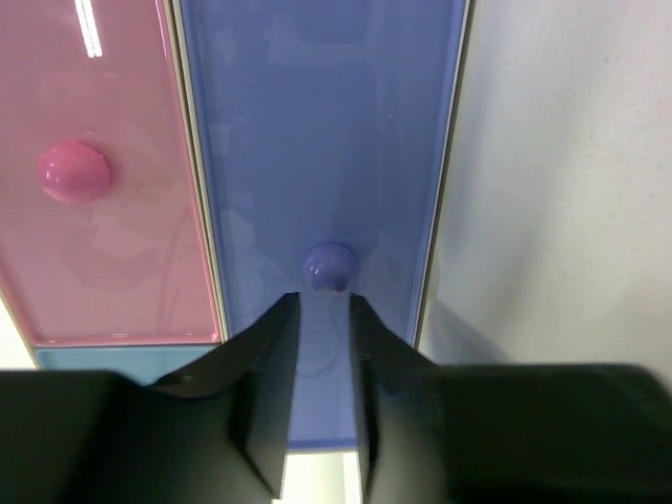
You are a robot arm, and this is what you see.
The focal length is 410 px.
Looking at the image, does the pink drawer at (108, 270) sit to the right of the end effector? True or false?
false
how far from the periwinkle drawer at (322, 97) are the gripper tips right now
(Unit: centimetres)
7.0
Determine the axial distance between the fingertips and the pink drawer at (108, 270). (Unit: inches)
0.5
